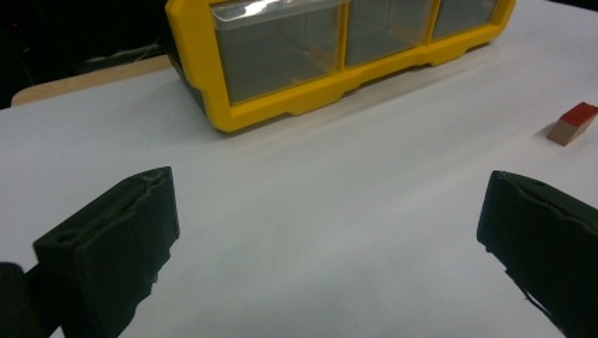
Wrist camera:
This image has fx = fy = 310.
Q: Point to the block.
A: (573, 123)
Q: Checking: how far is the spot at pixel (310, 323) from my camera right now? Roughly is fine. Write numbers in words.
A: sixteen centimetres
